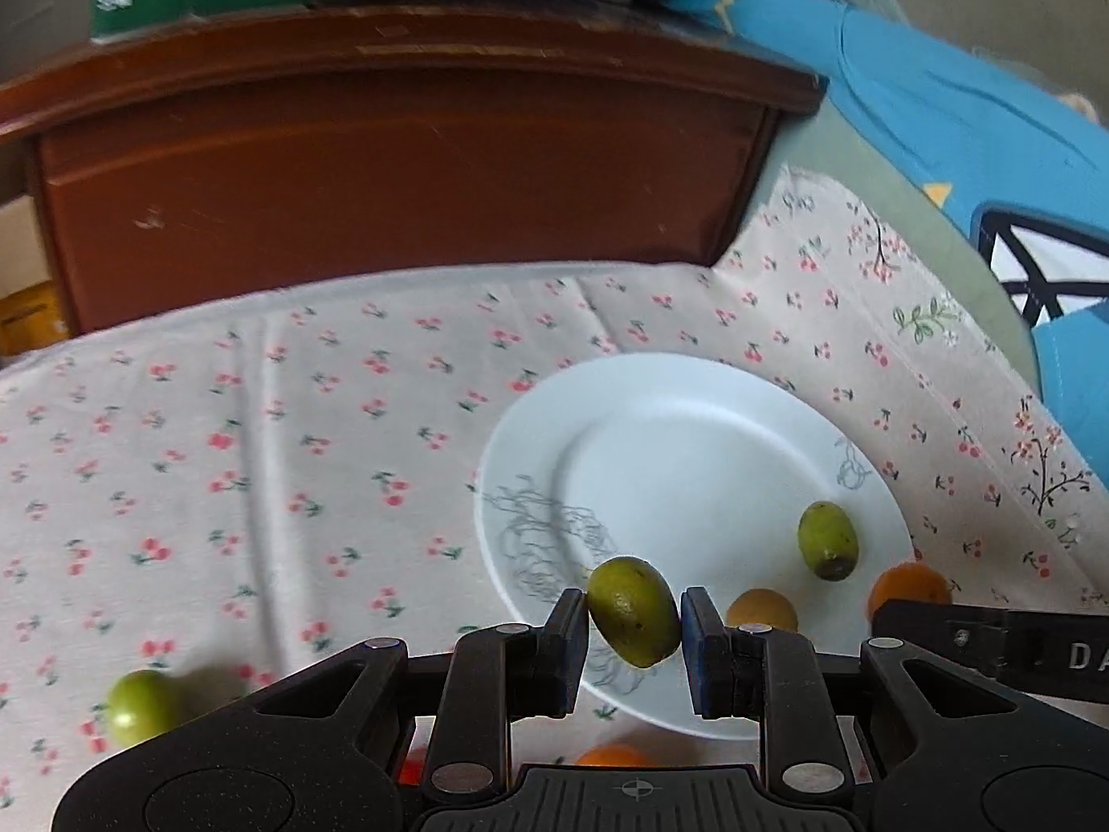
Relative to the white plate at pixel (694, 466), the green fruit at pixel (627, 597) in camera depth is closer.
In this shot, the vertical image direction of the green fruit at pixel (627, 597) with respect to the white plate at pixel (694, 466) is down.
